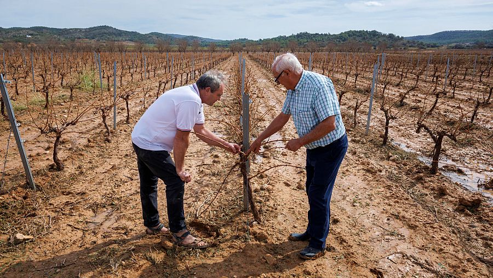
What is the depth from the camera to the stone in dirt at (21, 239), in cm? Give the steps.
Opposite edges: (10, 243), (32, 236)
Actual size across the line of sight ~ 21.0 cm
Size in the image = sqrt((32 - 10)**2 + (243 - 236)**2) = 23 px
Focal length ~ 290 px
Distance = focal length * actual size / size in the image = 290 * 21.0 / 23 = 264.8 cm
